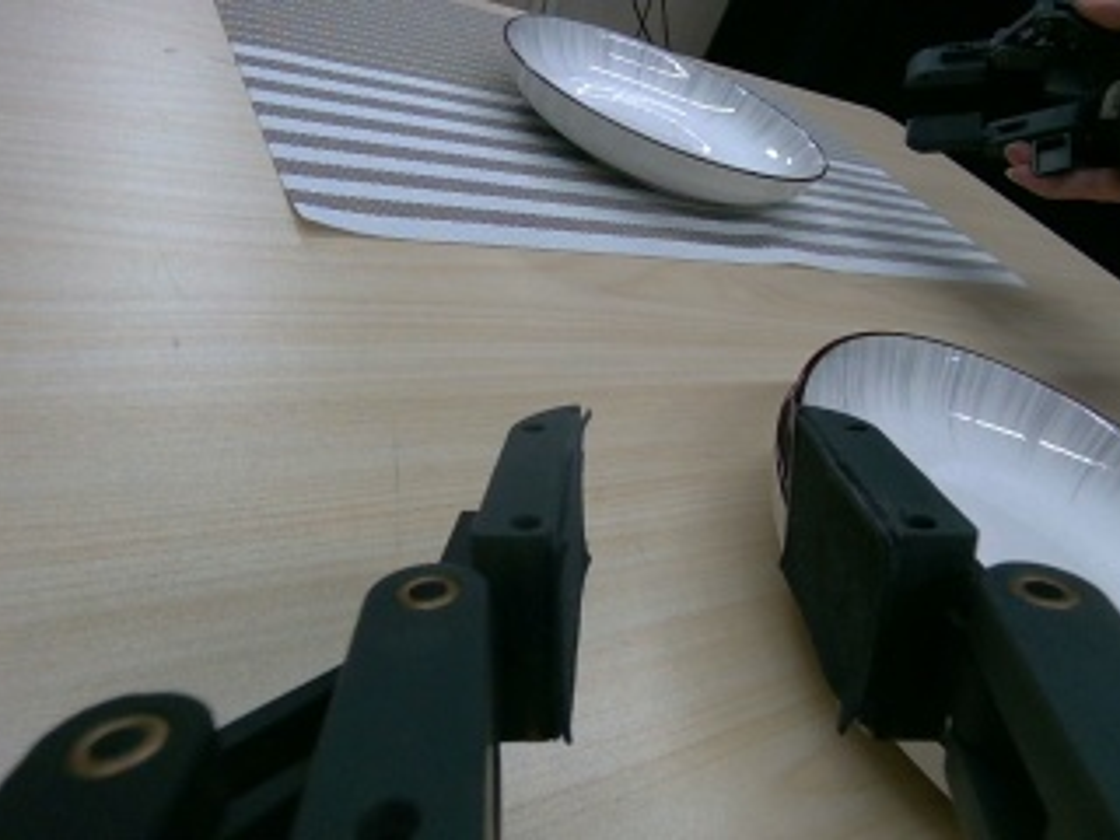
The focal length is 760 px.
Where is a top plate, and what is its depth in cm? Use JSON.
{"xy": [652, 113], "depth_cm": 44.6}
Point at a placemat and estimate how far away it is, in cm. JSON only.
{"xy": [414, 152], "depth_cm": 30.5}
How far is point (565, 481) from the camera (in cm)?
8.6
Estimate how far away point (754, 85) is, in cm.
63.1
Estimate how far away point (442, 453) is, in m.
0.19
